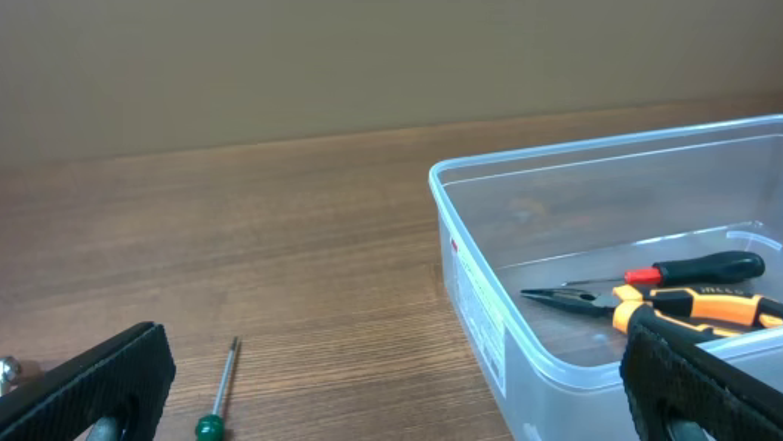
Tell me the along-axis distance from the gripper's tips to the pliers @ (631, 302).
Options: 17.4 centimetres | 37.0 centimetres
17.4 centimetres

how far ahead of the gripper tips is the screwdriver @ (723, 268) along its axis
Options: 20.6 centimetres | 48.5 centimetres | 74.3 centimetres | 31.6 centimetres
20.6 centimetres

Sideways adjustment for the pliers @ (631, 302)?
Options: right: 15.1 centimetres | left: 15.1 centimetres
right: 15.1 centimetres

